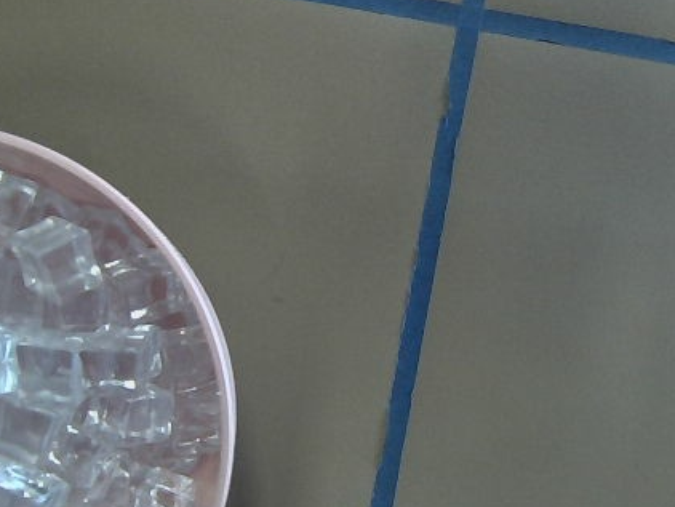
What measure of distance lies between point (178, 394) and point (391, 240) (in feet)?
0.372

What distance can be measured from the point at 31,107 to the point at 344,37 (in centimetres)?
14.5

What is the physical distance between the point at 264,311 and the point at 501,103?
0.464 ft

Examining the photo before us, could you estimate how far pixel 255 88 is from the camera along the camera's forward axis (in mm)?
340

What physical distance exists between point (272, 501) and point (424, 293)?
4.58 inches

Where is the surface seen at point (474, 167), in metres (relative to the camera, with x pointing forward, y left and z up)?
(0.329, -0.061, 0.039)

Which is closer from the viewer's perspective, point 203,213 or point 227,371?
point 227,371

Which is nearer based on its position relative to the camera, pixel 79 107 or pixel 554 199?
pixel 554 199

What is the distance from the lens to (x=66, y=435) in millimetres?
284

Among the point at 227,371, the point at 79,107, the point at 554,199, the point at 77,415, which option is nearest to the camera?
the point at 227,371

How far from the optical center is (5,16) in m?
0.352

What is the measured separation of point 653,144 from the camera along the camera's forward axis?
32.1 centimetres

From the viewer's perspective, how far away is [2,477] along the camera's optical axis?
283 millimetres

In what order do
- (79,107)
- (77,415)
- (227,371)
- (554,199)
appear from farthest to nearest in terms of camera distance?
1. (79,107)
2. (554,199)
3. (77,415)
4. (227,371)

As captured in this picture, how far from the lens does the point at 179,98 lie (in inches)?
13.50

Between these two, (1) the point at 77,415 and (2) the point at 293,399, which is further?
(2) the point at 293,399

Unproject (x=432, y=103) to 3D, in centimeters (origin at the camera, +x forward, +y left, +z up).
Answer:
(33.1, -4.3, 6.7)

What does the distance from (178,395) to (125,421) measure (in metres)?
0.021

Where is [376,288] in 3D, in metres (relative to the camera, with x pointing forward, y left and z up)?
(0.332, -0.018, -0.016)

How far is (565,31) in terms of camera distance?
0.326 m

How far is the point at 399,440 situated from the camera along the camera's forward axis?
0.329 metres

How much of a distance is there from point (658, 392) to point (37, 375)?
0.841 ft

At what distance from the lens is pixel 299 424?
0.334 m
